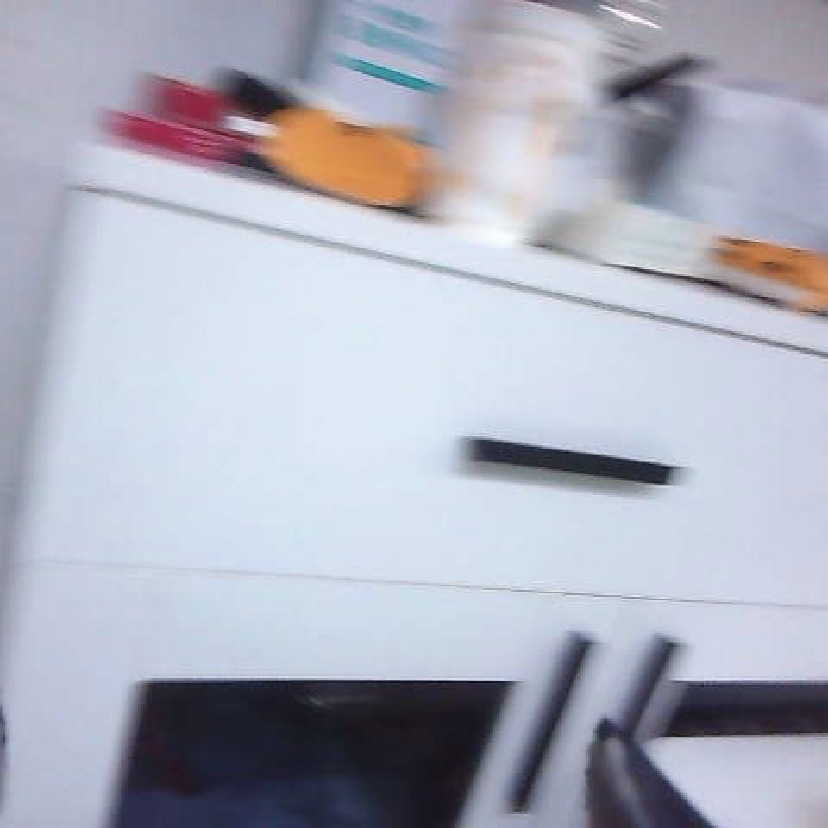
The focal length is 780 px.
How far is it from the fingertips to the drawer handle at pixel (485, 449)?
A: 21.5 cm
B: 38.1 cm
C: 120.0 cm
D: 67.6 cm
B
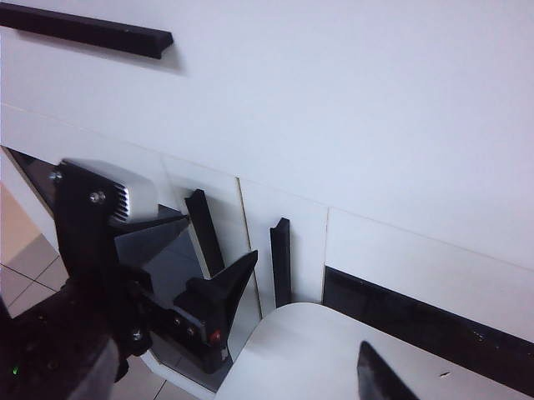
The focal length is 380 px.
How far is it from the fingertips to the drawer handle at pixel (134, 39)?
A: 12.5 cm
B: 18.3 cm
B
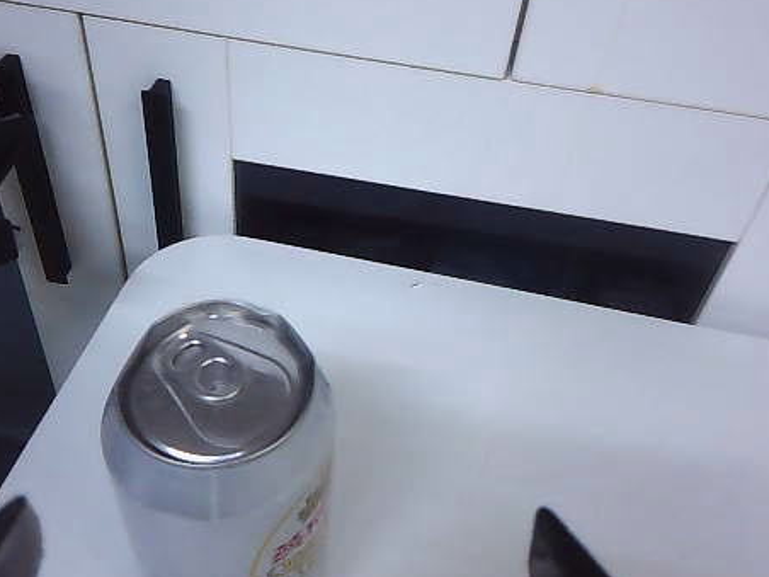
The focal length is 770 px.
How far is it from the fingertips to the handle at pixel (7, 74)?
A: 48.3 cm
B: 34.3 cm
B
